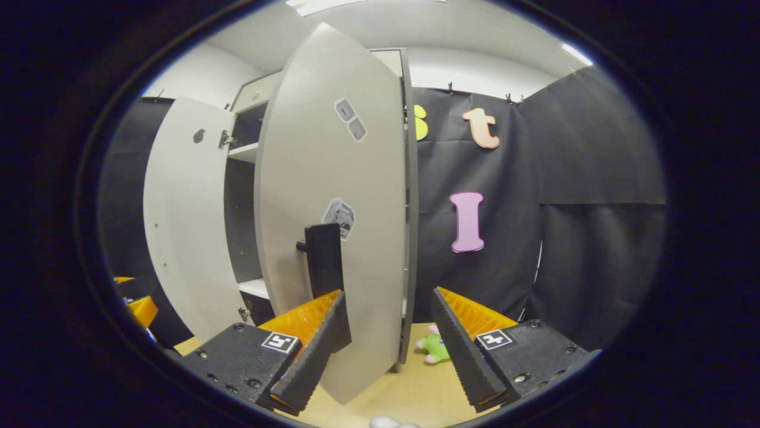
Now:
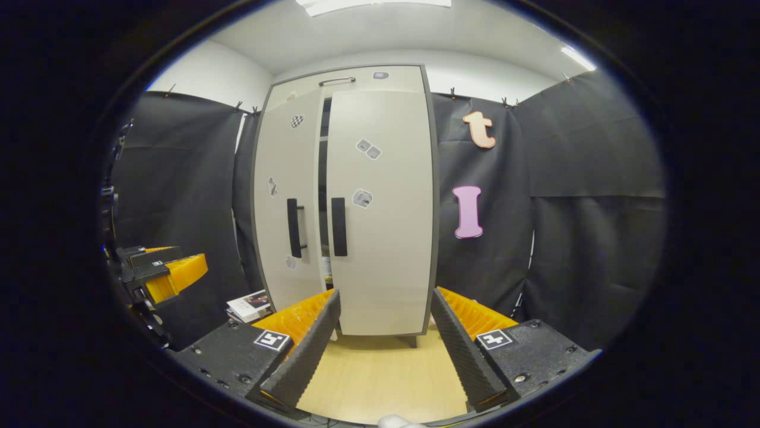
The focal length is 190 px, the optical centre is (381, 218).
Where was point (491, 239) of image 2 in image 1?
[493, 252]
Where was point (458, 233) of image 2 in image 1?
[455, 246]
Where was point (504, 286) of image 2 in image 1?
[506, 304]
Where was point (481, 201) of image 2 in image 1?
[483, 209]
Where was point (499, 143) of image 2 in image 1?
[503, 143]
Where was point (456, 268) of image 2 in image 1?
[453, 285]
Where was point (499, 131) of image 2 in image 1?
[504, 130]
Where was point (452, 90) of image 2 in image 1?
[450, 85]
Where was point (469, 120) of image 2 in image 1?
[469, 117]
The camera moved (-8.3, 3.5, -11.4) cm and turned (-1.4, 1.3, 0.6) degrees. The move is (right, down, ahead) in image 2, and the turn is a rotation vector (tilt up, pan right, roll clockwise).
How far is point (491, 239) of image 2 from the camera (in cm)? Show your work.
Same point in image 1: (493, 252)
Lens distortion: too large to triangulate
Depth: about 96.9 cm
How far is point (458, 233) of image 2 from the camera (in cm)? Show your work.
Same point in image 1: (455, 246)
Lens distortion: small
With the camera's turn undone = (455, 246) rotated by (1.4, -1.3, -0.6) degrees = (450, 240)
Shift in x = 450 - 458 = -8 px, too small to triangulate
Depth: about 99.7 cm
